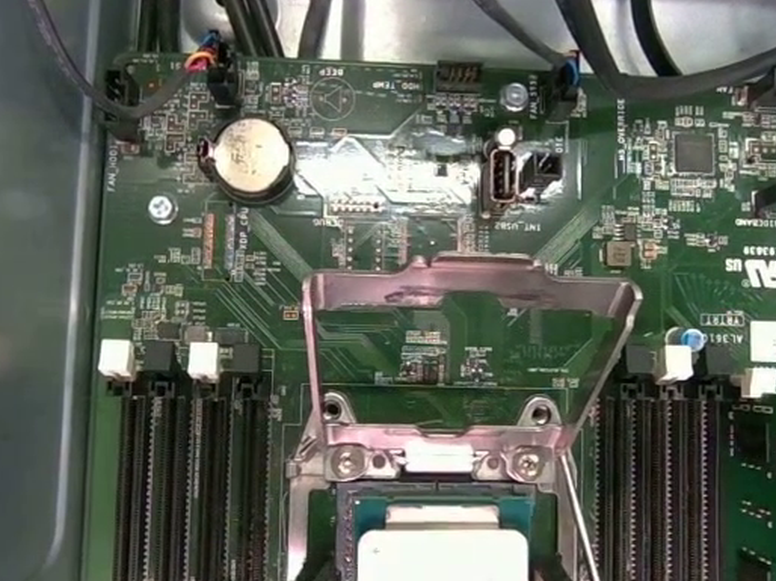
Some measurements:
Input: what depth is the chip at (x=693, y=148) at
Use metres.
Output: Roughly 0.170 m.
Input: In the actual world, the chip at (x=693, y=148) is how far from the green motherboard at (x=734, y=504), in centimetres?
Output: Around 9.9 cm.
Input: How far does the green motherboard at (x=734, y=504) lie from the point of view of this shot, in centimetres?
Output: Approximately 15.3 cm.
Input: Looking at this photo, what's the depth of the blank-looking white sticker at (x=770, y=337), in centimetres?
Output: Its depth is about 16.7 cm.
